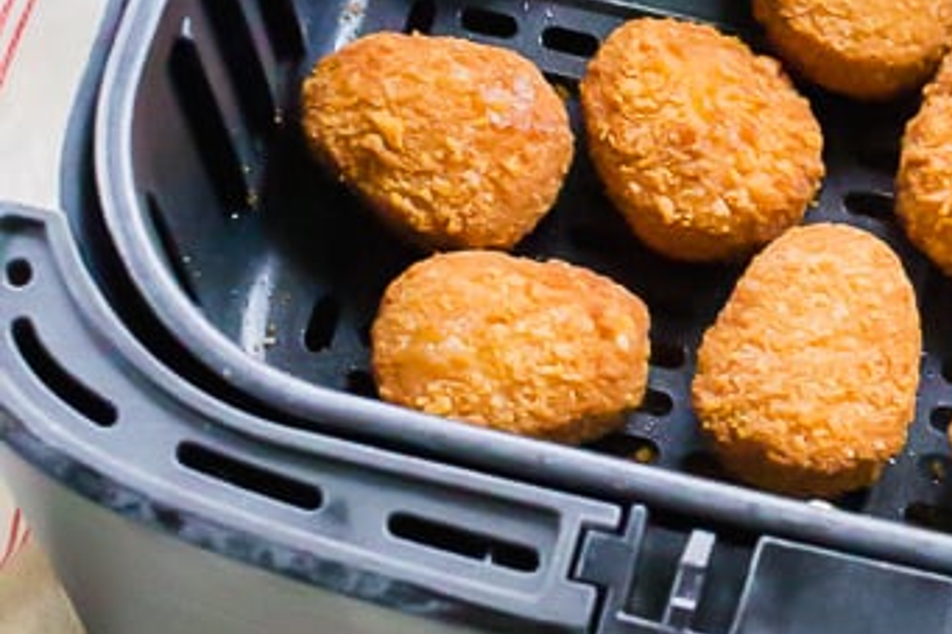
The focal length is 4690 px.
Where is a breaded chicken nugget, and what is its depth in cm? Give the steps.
Pixel: (512, 344)
Opposite edges: (375, 325), (646, 364)
Size in pixels = √((646 − 375)² + (364 − 325)²) = 274 px
True size ≈ 4.2 cm
Depth = focal length × true size ÷ size in pixels = 4690 × 4.2 ÷ 274 = 71.9 cm
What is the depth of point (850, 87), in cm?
76.4
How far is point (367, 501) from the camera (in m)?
0.636
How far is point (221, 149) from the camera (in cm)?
72.4
